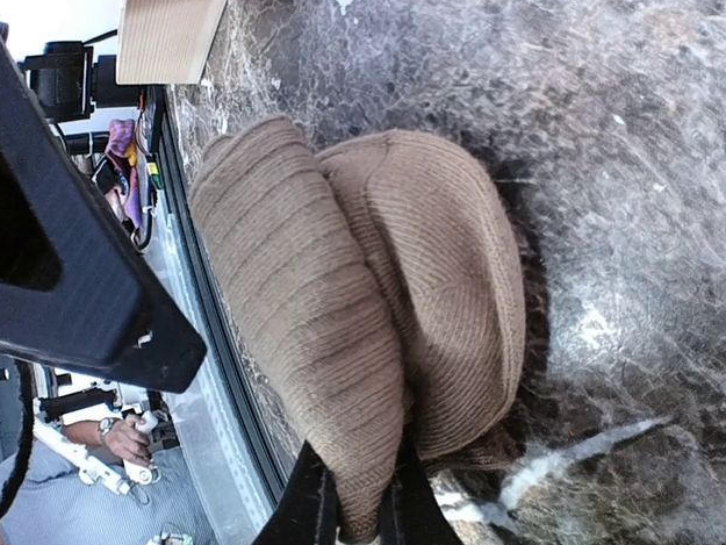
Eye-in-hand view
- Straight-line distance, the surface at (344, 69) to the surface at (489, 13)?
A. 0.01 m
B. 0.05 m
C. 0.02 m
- B
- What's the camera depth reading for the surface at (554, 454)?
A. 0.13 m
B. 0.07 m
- B
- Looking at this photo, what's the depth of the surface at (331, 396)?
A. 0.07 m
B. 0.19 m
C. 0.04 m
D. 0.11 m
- A
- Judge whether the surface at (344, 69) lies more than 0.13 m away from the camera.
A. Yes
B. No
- B
